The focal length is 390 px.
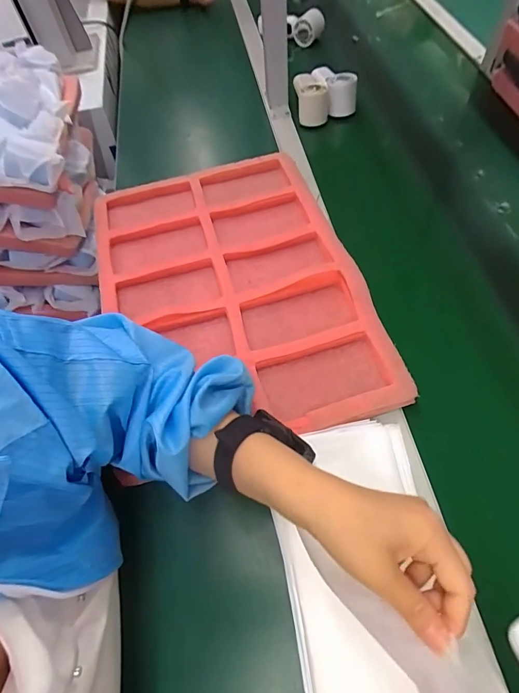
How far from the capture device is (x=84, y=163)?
0.657 meters

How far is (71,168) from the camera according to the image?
0.630 m

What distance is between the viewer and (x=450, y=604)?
248 millimetres

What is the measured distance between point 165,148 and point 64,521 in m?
1.149

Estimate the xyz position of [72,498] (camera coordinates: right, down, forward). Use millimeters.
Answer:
(-133, 108, 279)

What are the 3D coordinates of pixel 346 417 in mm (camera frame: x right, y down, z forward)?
(93, 76, 419)

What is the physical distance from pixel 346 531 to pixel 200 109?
1108 mm

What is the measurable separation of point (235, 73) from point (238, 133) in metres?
0.212

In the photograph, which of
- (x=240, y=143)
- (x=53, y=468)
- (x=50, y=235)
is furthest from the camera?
(x=240, y=143)

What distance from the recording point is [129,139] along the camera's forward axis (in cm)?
116.8

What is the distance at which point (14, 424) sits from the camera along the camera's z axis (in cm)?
21.8

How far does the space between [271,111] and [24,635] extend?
876 millimetres

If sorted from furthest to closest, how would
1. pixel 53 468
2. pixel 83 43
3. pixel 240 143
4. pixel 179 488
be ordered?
pixel 240 143, pixel 83 43, pixel 179 488, pixel 53 468

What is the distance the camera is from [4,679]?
216 mm

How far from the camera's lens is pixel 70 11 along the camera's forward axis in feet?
2.596

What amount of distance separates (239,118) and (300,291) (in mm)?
726

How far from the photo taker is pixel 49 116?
586 millimetres

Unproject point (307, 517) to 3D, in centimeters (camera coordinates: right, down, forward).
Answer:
(3.3, 11.8, 27.0)

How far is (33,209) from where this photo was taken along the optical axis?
1.879 feet

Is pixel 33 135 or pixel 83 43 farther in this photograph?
pixel 83 43

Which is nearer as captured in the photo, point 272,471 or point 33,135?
point 272,471

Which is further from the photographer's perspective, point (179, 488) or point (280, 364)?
point (280, 364)

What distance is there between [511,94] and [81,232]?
830 millimetres
